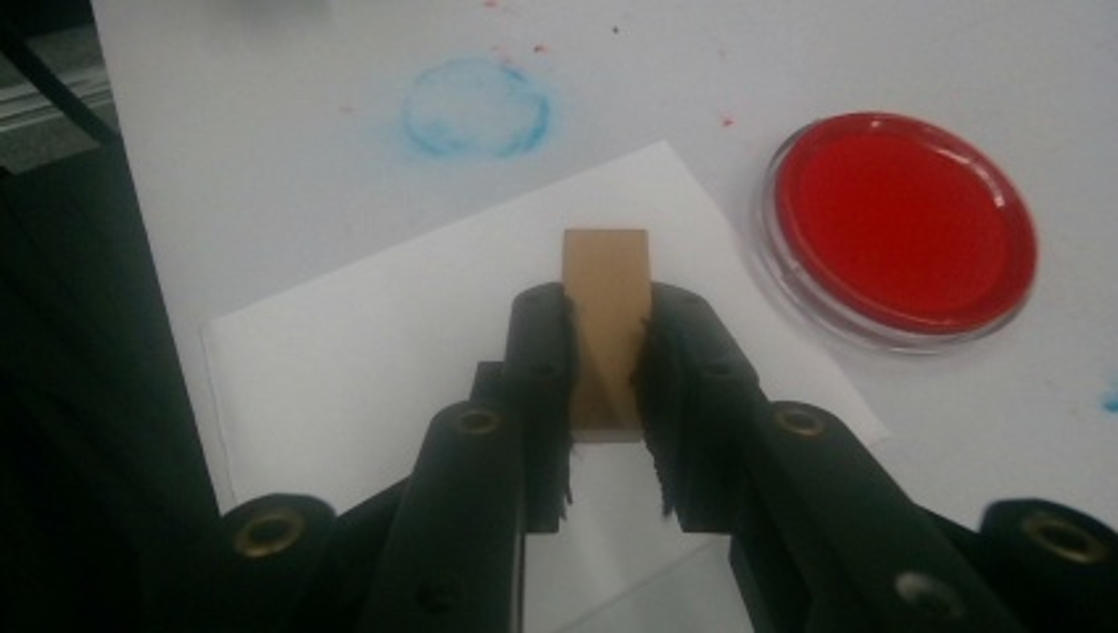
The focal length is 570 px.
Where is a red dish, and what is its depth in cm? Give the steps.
Pixel: (905, 222)
Endpoints: (776, 229), (1034, 229)
Span in the image = 1034 − 776 = 258 px
Actual span ≈ 7.7 cm
Depth = focal length × actual span ÷ span in the image = 570 × 7.7 ÷ 258 = 17.0 cm
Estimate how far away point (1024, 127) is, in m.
0.203
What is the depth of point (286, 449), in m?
0.143
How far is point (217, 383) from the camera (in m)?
0.149
